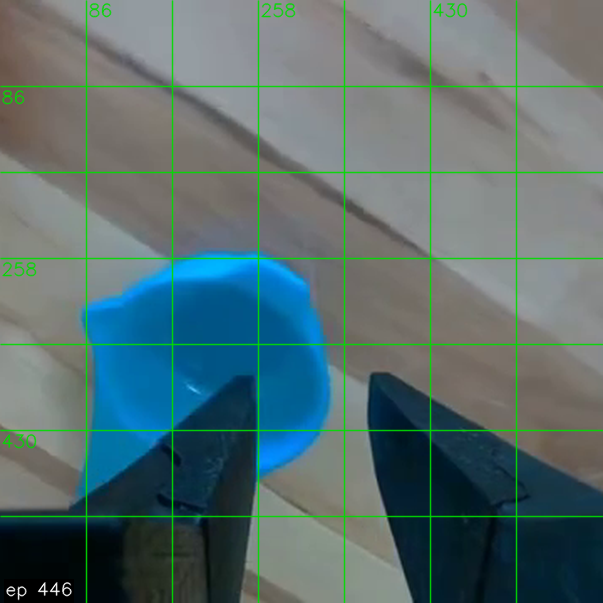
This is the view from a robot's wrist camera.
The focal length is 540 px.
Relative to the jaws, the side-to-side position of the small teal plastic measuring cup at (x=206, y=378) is 27 millimeters left.
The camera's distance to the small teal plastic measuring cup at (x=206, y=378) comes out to 144 millimeters.
